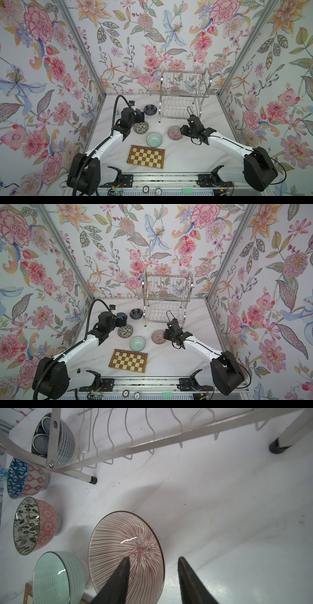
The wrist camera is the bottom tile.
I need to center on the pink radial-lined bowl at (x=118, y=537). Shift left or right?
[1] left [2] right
[1] left
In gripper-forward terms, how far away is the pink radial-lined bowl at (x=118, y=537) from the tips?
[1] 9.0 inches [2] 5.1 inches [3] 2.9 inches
[3] 2.9 inches
